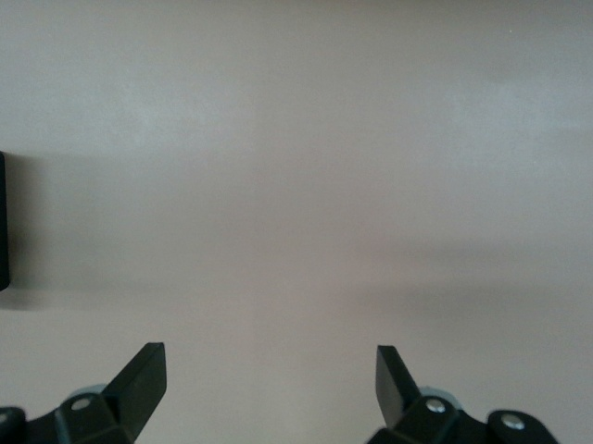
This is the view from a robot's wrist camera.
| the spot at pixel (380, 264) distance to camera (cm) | 57.0 |
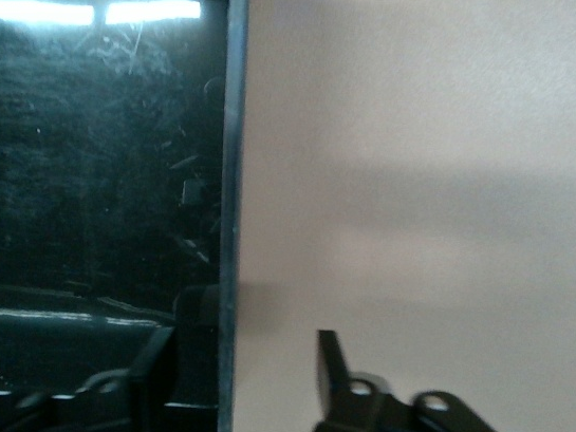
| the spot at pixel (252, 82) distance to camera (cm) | 18.2 |
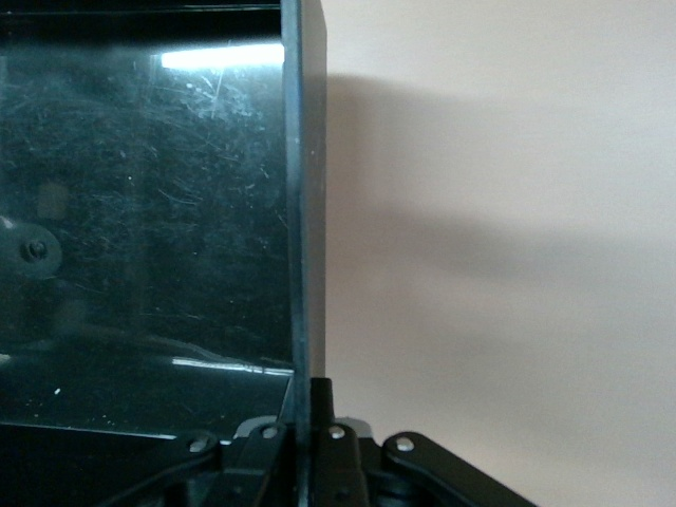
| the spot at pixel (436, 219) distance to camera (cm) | 26.1 |
